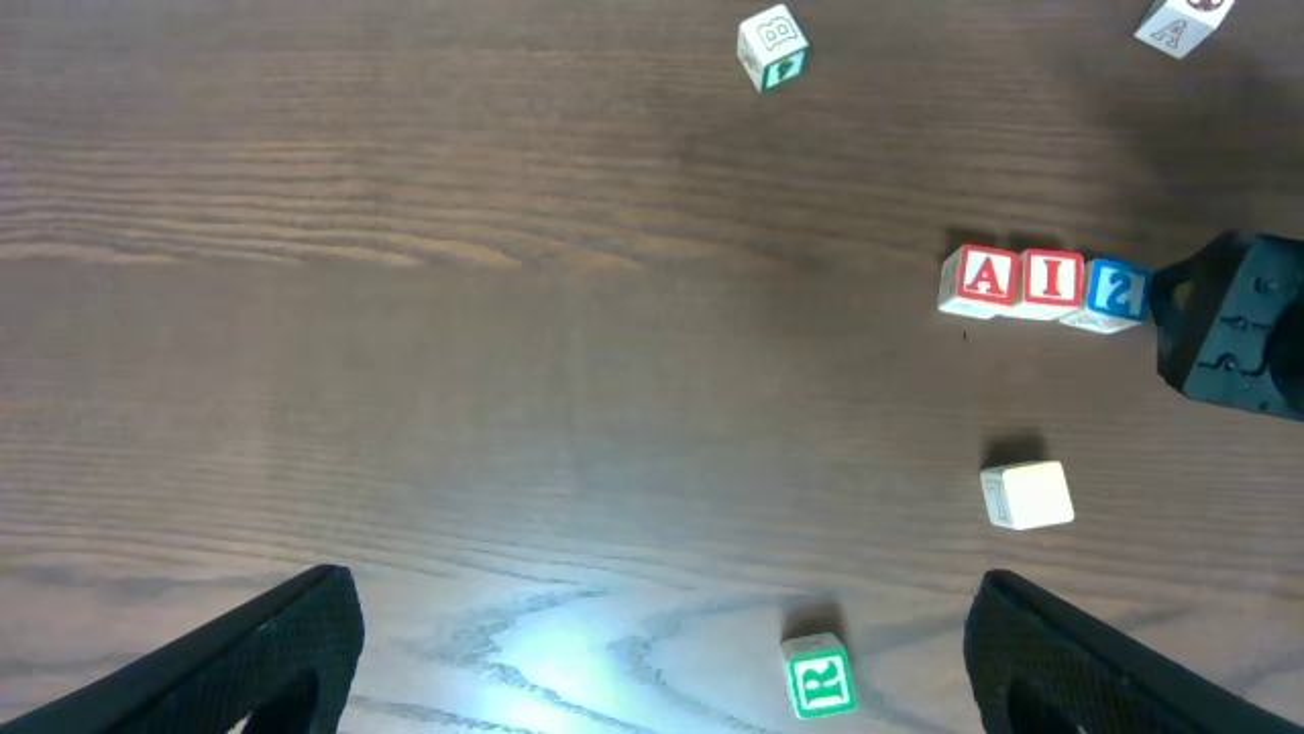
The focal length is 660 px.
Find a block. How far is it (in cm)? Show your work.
Location: (1025, 488)
Endpoints: (1021, 463), (1032, 527)
Apparent size = √((1032 - 1021)² + (527 - 463)²) = 65 px
True size ≈ 3.2 cm
Distance = focal length · true size / apparent size = 660 · 3.2 / 65 = 32.5 cm
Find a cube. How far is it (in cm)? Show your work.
Location: (822, 684)
Endpoints: (788, 682), (850, 669)
Apparent size = √((850 - 788)² + (682 - 669)²) = 63 px
True size ≈ 3.0 cm
Distance = focal length · true size / apparent size = 660 · 3.0 / 63 = 31.4 cm
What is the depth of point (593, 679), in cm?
35.6
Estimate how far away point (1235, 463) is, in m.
0.352
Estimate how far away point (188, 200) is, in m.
0.413
